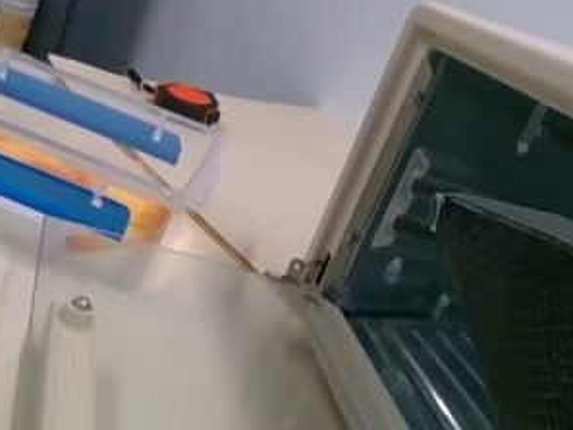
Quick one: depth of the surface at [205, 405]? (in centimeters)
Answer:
34 cm
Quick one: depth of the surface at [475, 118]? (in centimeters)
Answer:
39 cm
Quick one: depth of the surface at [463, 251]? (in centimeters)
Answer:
10 cm
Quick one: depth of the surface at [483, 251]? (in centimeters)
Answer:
10 cm
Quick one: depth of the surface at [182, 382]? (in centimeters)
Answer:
35 cm
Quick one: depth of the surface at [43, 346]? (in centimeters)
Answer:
30 cm
